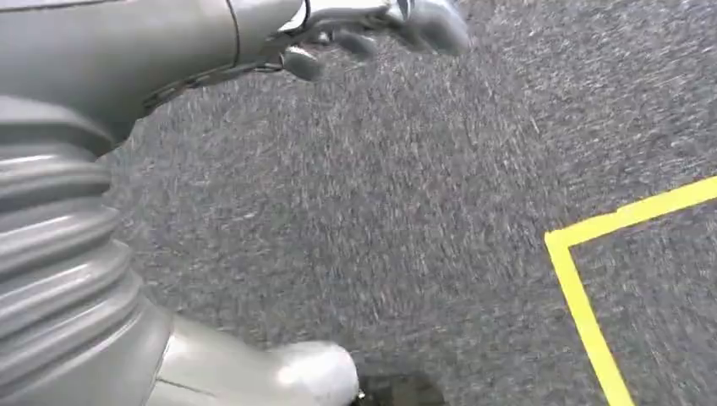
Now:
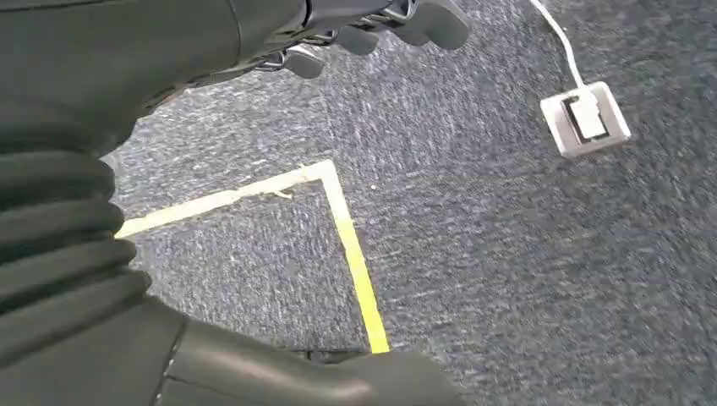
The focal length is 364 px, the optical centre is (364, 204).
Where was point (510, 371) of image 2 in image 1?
out of view
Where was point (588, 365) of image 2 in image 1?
out of view
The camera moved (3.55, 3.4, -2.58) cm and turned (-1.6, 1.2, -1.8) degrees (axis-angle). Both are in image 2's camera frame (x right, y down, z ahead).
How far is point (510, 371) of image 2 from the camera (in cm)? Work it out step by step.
In image 1: out of view, so can't triangulate
Estimated depth ~ 47.3 cm
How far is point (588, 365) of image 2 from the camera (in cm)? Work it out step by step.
In image 1: out of view, so can't triangulate
Estimated depth ~ 45.8 cm
